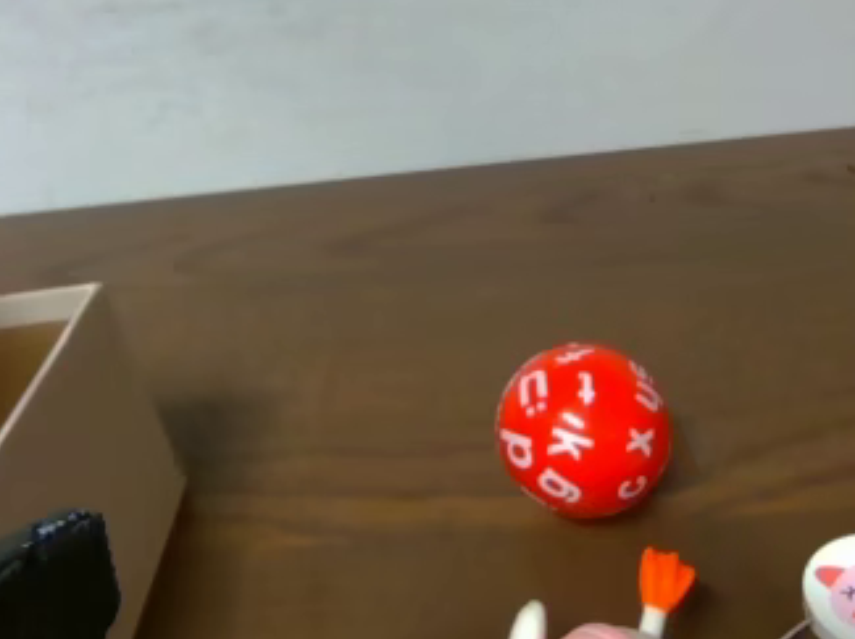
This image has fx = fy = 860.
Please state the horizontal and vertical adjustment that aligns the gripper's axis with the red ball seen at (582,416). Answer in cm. 2.5 cm right / 9.0 cm down
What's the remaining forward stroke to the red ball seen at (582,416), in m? Around 0.167 m
